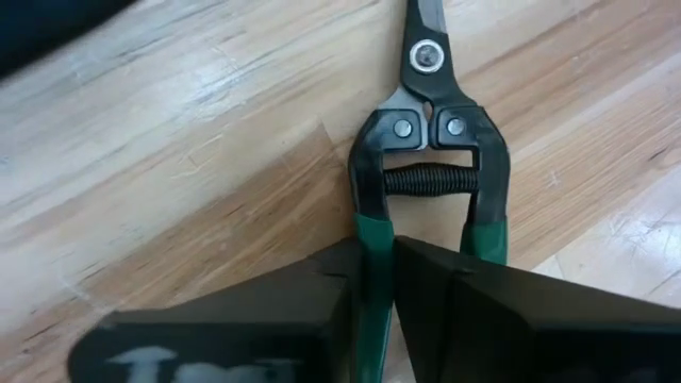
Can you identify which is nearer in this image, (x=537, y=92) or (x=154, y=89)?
(x=154, y=89)

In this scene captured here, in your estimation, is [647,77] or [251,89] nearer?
[251,89]

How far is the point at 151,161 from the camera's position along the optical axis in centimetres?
8.5

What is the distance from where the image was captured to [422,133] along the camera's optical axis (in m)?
0.09

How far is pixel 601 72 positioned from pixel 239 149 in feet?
0.43

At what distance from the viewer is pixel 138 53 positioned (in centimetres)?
8.2

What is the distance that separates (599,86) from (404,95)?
0.275 feet

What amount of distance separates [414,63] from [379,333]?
7.6 cm

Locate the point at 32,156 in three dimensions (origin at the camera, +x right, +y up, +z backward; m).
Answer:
(-0.071, 0.009, -0.078)

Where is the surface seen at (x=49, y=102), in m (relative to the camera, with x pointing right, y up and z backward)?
(-0.067, 0.021, -0.078)

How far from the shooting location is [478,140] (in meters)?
0.10

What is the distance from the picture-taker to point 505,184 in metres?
0.10

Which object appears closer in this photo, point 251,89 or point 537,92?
point 251,89

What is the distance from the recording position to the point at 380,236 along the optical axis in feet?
0.31

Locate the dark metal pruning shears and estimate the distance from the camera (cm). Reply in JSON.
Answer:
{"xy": [431, 138], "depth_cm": 9.5}

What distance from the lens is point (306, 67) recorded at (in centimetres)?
9.4

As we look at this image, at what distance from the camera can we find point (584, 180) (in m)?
0.13

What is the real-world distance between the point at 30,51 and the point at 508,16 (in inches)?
5.13
